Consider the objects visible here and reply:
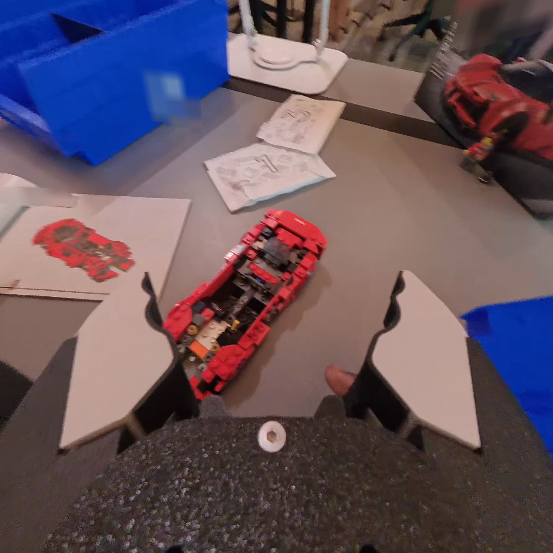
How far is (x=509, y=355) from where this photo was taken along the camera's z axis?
134mm

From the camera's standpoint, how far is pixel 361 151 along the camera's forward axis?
0.307m

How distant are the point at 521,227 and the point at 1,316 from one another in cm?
51.2

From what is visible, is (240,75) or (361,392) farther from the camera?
(240,75)

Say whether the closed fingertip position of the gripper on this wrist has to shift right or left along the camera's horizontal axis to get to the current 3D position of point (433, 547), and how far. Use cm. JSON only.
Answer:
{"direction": "right", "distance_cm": 2.7}

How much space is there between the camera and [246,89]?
1.242 ft

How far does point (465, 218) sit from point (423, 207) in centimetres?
4.5

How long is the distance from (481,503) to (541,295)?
0.268 m

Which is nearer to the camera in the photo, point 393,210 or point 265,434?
point 265,434

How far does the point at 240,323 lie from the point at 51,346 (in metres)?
0.157

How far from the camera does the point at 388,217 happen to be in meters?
0.256

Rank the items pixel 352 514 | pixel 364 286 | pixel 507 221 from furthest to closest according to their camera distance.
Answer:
pixel 507 221 > pixel 364 286 > pixel 352 514

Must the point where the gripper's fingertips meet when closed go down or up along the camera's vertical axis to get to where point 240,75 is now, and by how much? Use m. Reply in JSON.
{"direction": "up", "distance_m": 0.329}

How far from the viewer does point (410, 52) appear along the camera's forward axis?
1953 millimetres

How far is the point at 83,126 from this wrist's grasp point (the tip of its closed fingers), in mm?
284

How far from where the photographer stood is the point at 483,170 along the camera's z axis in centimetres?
29.0

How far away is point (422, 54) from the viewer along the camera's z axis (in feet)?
6.356

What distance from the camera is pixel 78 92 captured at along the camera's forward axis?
235 mm

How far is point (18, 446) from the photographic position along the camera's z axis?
52 mm

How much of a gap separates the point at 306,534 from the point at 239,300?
0.168m

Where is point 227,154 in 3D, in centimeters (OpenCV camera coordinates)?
(-6.3, -15.7, 29.9)

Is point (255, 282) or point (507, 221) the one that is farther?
point (507, 221)

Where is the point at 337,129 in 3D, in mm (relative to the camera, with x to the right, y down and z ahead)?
(86, -209, 329)

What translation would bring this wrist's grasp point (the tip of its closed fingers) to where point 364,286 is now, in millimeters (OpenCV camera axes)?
(85, 19, 74)

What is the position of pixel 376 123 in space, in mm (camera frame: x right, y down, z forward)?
(145, -222, 337)

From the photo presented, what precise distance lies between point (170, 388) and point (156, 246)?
20.1 centimetres

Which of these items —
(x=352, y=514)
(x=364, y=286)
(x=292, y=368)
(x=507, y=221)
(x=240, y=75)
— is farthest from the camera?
(x=240, y=75)
